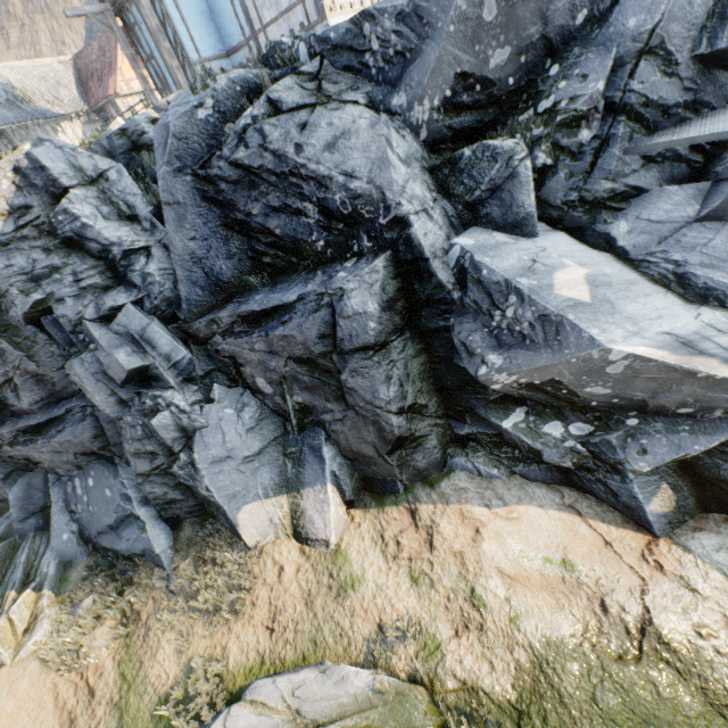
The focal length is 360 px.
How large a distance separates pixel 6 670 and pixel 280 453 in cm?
643

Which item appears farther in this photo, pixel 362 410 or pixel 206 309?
pixel 206 309

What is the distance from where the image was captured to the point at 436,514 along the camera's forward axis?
284 inches

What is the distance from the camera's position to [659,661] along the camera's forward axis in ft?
17.6

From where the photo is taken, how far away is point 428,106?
6.36m

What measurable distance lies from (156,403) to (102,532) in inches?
150

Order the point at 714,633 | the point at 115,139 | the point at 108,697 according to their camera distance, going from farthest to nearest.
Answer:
the point at 115,139 > the point at 108,697 > the point at 714,633

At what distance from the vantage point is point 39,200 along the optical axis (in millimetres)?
7090

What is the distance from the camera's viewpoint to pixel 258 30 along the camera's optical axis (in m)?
11.4

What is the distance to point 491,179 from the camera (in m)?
6.52

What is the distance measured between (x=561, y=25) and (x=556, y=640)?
392 inches

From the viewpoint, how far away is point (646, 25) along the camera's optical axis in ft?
19.2

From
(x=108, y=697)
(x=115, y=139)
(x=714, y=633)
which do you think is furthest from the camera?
(x=115, y=139)

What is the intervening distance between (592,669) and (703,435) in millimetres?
4196

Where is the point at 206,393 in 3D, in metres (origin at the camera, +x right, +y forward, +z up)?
(-3.41, 7.87, -0.63)

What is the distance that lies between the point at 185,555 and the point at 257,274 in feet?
19.7

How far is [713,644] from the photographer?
5.38 meters

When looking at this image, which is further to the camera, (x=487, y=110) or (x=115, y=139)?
(x=115, y=139)

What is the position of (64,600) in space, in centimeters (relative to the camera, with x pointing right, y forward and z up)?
(-649, 788, -511)

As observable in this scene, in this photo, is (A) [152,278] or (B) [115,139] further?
(B) [115,139]

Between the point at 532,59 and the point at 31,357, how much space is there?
36.6 ft

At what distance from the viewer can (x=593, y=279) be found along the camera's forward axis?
6160mm

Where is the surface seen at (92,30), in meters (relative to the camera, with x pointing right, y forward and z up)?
(-18.87, 25.31, 23.22)
